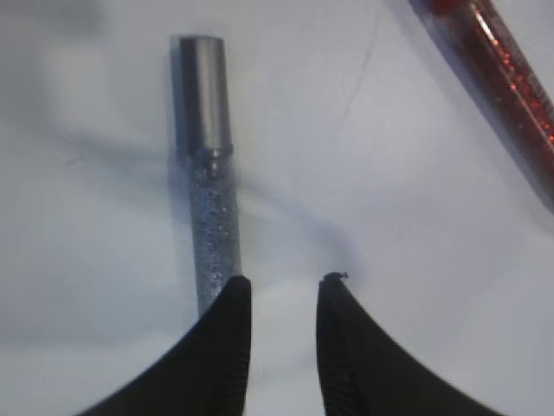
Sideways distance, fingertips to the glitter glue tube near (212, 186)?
Maybe 2.2 centimeters to the left.
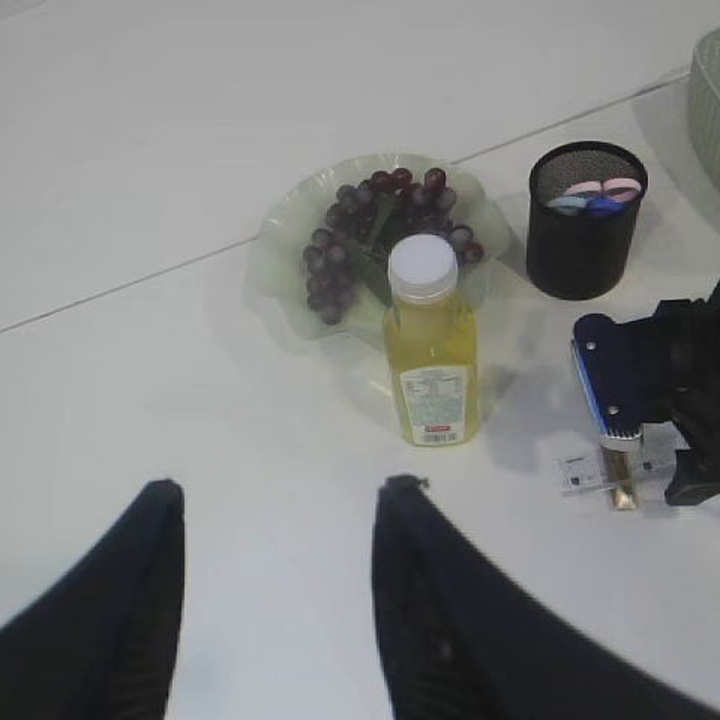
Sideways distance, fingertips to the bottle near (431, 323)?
Maybe 9.8 centimeters to the right.
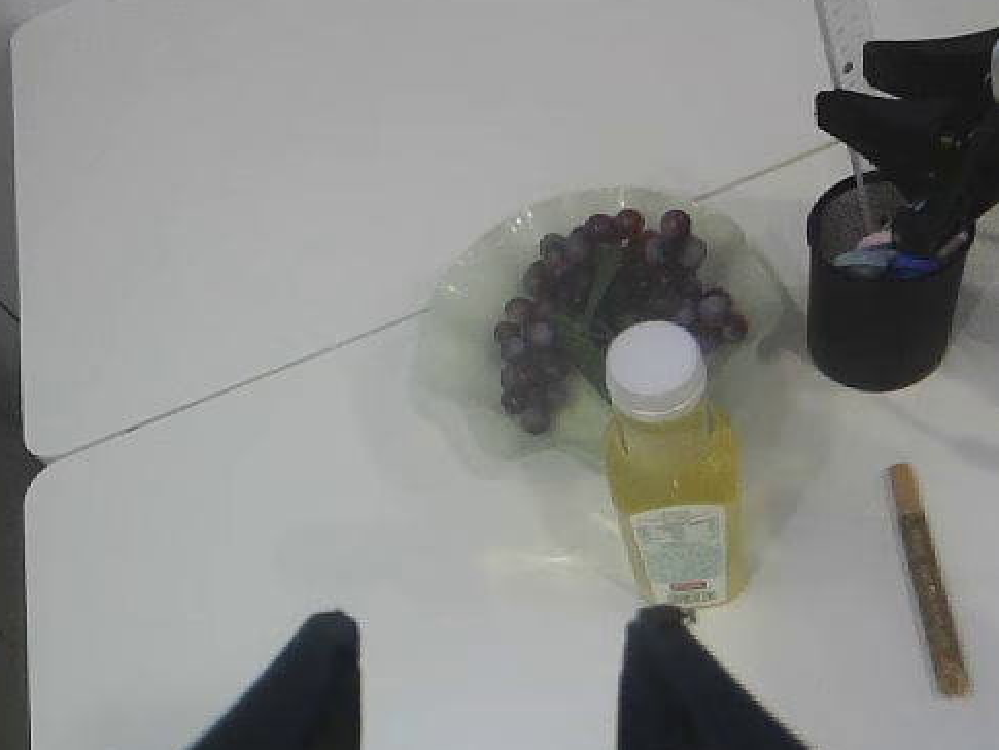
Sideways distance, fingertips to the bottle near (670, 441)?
Maybe 8.2 centimeters to the right.
